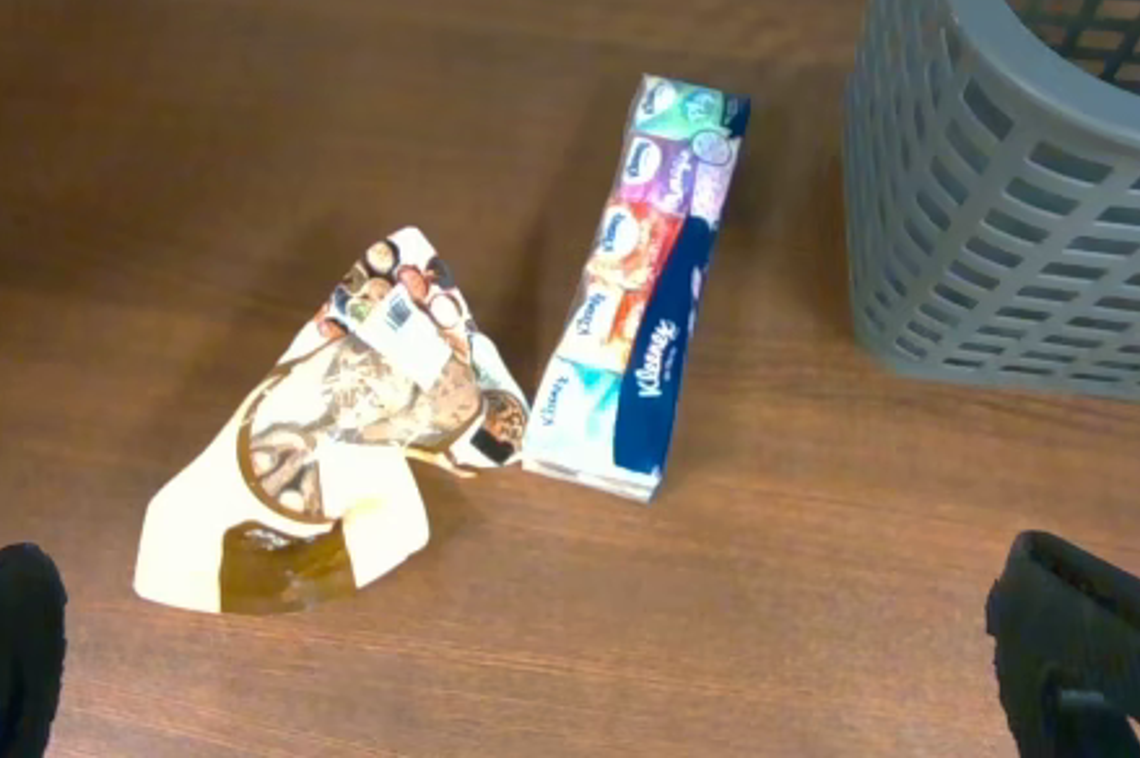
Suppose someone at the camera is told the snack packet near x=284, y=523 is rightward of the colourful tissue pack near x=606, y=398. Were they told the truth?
no
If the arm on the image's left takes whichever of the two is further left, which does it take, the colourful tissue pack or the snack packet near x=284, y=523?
the snack packet
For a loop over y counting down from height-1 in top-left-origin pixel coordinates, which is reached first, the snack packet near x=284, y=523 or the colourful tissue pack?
the snack packet
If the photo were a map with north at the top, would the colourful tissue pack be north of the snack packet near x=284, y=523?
yes
